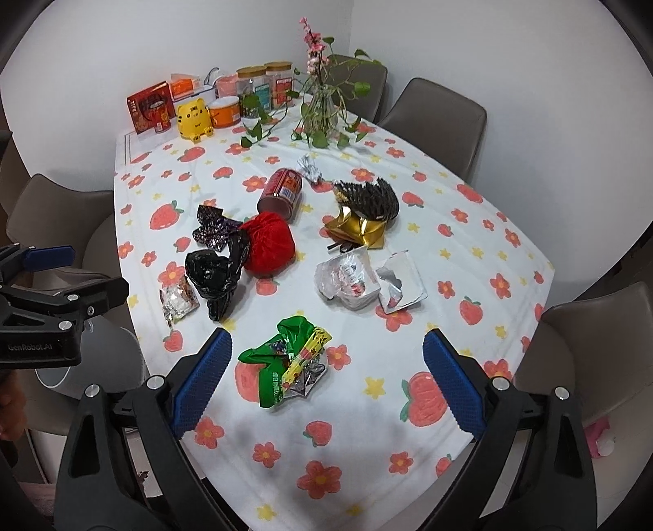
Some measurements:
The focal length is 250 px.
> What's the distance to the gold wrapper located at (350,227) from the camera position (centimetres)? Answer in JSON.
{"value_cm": 40.2}
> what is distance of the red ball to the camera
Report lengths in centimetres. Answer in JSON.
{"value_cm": 34.8}
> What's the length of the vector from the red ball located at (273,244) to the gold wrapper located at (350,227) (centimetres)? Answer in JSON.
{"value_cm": 13.0}
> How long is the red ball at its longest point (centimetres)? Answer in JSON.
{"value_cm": 9.3}
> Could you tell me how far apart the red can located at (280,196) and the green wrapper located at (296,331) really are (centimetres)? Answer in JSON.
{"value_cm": 22.5}
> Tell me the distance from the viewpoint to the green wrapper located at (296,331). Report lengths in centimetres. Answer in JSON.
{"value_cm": 27.9}
